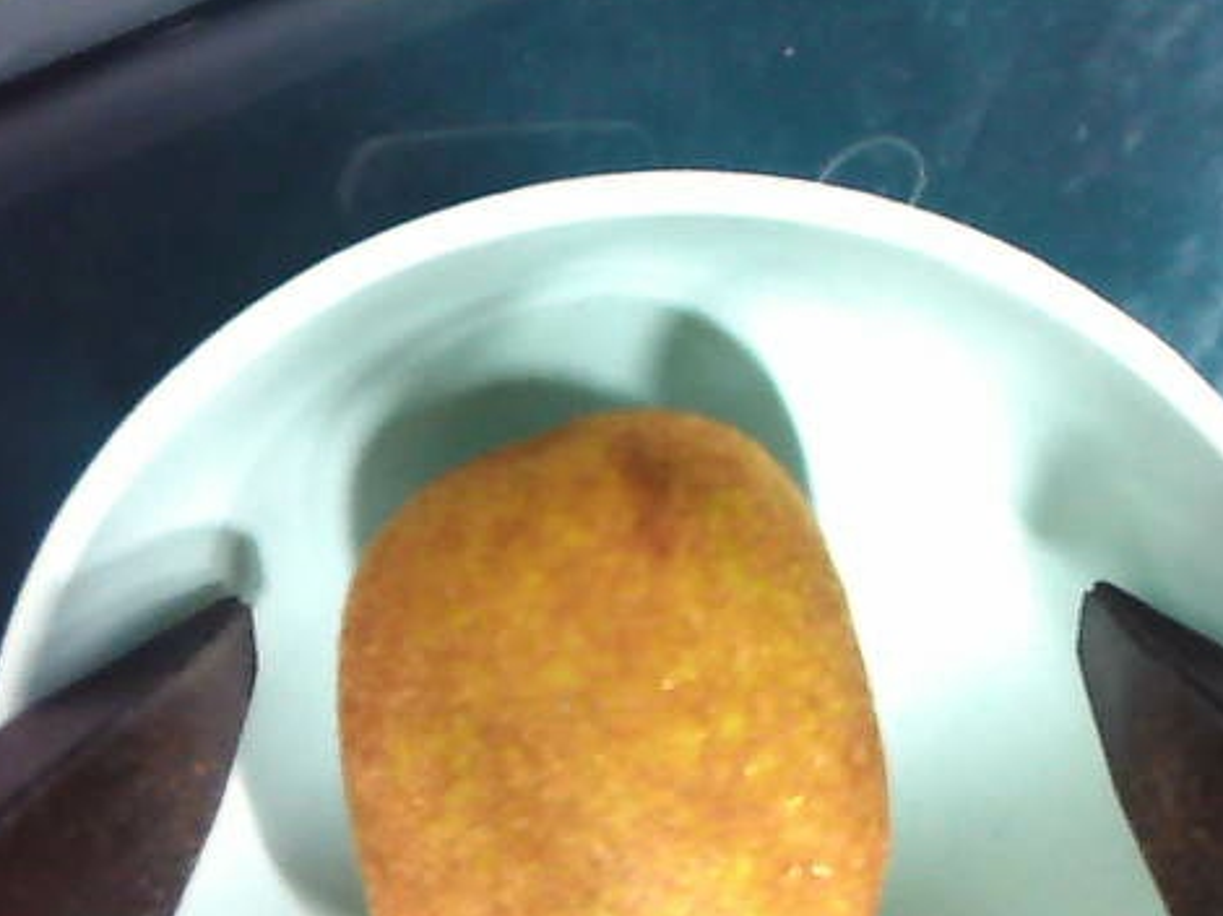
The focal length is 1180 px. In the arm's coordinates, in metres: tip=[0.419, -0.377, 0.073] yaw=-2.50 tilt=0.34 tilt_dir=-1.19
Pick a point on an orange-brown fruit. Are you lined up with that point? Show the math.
Orange-brown fruit: pixel (615, 690)
Where the gripper would land: (682, 623)
Error right in the image: about -0.008 m
Error up in the image: about -0.002 m
Image right, in the arm's axes = (cos(yaw), sin(yaw)) = (cos(-2.50), sin(-2.50)) = (-0.801, -0.598)
Image up, in the arm's axes = (-sin(yaw), cos(yaw)) = (0.598, -0.801)
Move = error right * image right + error up * image up = -0.008 * (-0.801, -0.598) + (-0.002) * (0.598, -0.801) = (0.005, 0.006) m
New position = tip + move = (0.419, -0.377) + (0.005, 0.006) = (0.424, -0.371) m
Length of the move = sqrt(0.005^2 + 0.006^2) = 0.008 m
Lined up (within 0.02 m)? 0.008 < 0.02, so yes
